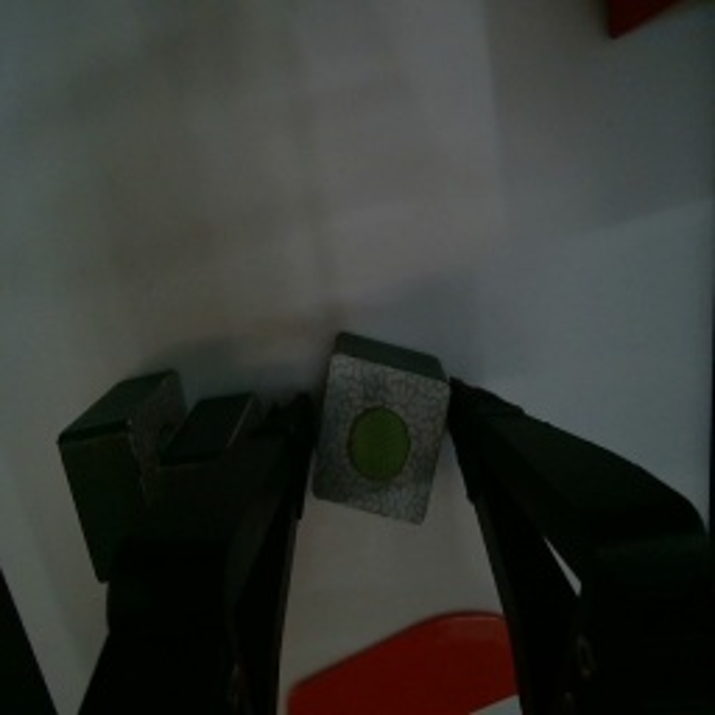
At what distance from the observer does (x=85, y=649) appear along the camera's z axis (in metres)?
0.18

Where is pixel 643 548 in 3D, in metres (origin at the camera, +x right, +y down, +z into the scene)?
(0.046, 0.023, 0.071)

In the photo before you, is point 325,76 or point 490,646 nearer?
point 325,76

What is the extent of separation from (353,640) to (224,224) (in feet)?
0.43

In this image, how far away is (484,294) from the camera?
0.483ft

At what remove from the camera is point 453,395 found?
136mm

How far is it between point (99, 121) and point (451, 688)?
0.20m

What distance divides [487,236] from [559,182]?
26mm

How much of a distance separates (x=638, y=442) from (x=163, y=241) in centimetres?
17.6

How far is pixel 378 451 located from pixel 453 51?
92mm

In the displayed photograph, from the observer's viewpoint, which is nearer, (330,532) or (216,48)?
(216,48)

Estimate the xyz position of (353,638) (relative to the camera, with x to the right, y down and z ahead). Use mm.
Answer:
(-3, 85, 176)

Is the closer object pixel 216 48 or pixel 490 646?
pixel 216 48

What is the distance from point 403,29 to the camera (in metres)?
0.13

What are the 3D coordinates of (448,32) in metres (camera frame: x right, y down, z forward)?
(0.026, -0.072, 0.128)

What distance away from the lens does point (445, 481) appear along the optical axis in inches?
6.26

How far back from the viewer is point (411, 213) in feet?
0.46

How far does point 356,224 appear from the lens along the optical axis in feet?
0.46

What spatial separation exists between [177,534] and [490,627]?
5.51 inches

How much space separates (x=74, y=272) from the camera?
0.469ft

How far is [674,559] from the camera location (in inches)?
2.79
